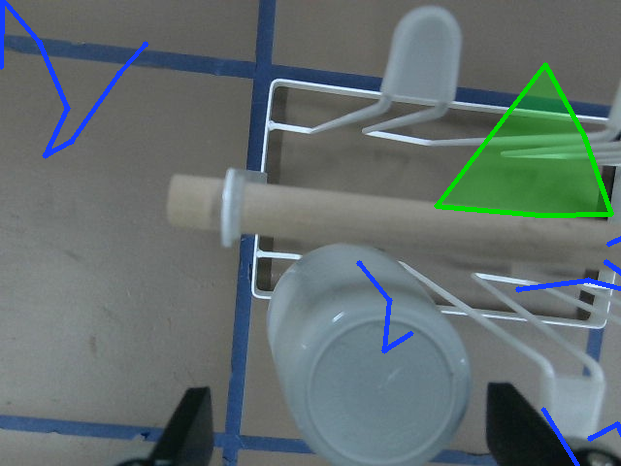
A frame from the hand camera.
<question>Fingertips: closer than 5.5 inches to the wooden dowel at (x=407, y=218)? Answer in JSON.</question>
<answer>{"value": true}</answer>
